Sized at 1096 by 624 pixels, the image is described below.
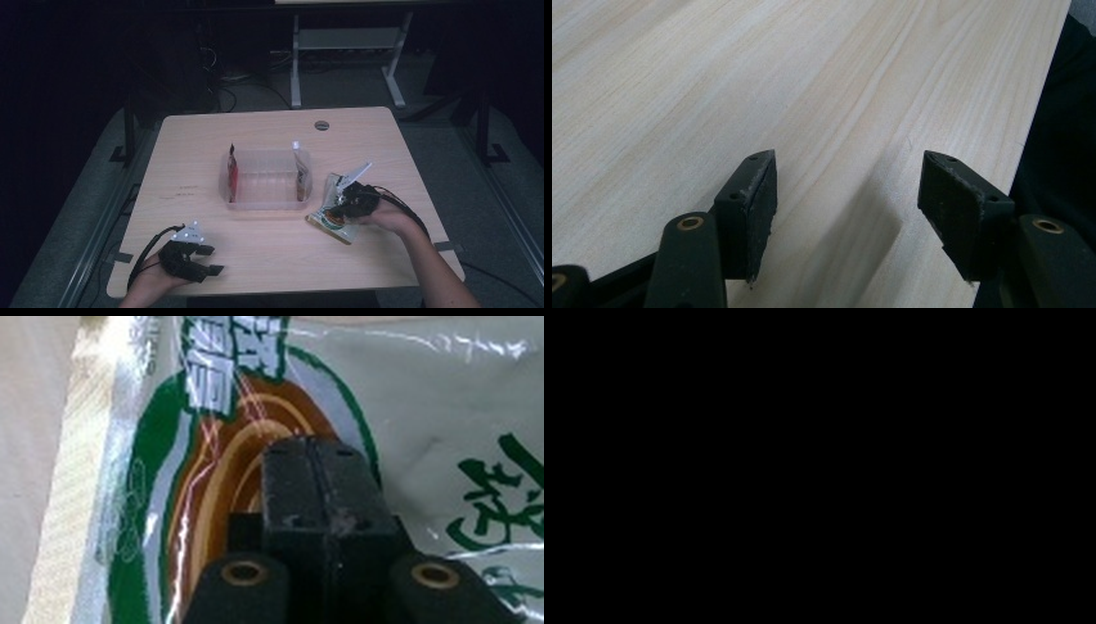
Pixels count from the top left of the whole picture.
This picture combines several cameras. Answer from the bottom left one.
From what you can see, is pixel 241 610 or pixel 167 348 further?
pixel 167 348

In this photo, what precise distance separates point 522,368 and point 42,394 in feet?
0.336

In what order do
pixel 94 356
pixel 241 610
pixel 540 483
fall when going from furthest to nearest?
pixel 94 356
pixel 540 483
pixel 241 610

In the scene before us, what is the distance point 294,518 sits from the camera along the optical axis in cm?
7.9

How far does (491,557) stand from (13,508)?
0.322ft

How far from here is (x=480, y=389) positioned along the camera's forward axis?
9.9cm

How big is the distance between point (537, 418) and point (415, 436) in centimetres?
2.0

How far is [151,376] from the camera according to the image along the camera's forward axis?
10.3 centimetres

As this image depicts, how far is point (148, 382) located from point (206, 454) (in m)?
0.018

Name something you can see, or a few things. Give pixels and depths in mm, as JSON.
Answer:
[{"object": "snack packet", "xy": [532, 467], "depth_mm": 96}]

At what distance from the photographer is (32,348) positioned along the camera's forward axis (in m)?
0.134

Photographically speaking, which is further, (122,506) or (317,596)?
(122,506)

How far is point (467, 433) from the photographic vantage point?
99 mm

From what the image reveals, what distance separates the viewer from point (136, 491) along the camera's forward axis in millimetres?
99

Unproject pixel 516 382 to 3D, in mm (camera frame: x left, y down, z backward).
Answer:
(-42, -15, -98)

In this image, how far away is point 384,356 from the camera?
0.104 metres

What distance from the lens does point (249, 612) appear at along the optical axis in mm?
64

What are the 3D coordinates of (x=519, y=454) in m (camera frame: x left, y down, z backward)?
(-0.042, -0.003, -0.097)
